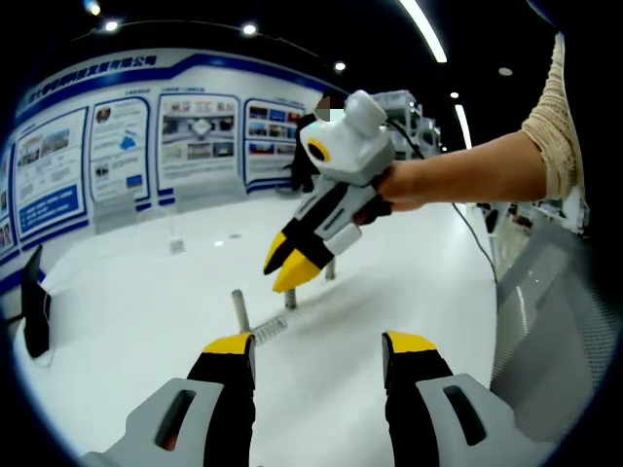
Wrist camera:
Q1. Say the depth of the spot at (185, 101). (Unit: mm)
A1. Maybe 1452mm.

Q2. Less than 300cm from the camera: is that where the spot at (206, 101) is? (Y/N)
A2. Y

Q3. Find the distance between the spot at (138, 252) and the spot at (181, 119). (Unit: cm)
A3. Estimated: 186.7cm.

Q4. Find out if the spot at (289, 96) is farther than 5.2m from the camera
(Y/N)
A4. N

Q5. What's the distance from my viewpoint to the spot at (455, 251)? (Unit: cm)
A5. Maybe 43.7cm.

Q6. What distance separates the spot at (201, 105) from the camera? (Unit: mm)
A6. The camera is 1592mm from the spot at (201, 105).

